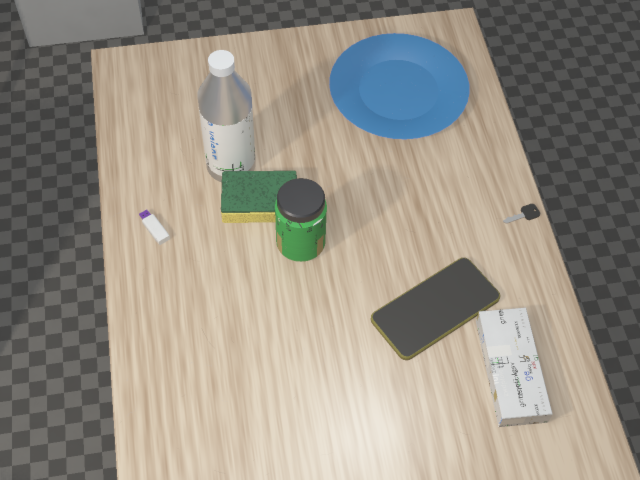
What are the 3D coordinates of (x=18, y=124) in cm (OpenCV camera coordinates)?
(-73.8, -28.3, 240.2)

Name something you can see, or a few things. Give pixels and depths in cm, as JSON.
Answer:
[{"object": "plate", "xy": [399, 86], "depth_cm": 137.0}, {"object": "key", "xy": [525, 213], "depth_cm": 125.8}]

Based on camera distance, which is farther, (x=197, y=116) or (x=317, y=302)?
(x=197, y=116)

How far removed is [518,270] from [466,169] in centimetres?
16.4

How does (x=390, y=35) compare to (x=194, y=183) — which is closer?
(x=194, y=183)

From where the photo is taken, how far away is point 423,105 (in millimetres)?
1352

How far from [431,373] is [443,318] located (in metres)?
0.07

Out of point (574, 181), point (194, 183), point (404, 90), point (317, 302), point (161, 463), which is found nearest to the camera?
point (161, 463)

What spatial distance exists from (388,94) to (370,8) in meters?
1.35

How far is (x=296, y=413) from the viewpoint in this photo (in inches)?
43.61

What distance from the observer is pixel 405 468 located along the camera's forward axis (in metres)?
1.07

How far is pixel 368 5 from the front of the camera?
2647 mm

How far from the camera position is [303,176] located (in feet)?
4.22

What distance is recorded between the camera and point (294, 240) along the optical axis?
117.0 centimetres

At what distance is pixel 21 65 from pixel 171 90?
1294 millimetres

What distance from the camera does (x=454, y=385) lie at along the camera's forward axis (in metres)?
1.13

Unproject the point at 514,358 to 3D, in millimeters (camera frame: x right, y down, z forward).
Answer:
(222, 135, 1121)

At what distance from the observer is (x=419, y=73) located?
1.38 meters
